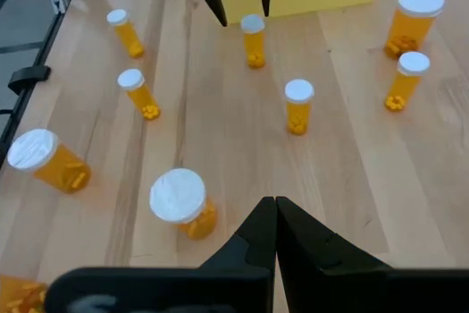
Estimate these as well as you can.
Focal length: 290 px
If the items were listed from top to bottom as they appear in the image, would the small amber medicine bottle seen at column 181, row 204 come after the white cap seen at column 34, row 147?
Yes
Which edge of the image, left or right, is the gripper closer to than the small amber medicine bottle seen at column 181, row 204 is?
Right
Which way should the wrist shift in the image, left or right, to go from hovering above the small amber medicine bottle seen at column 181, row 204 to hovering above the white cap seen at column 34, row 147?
Left
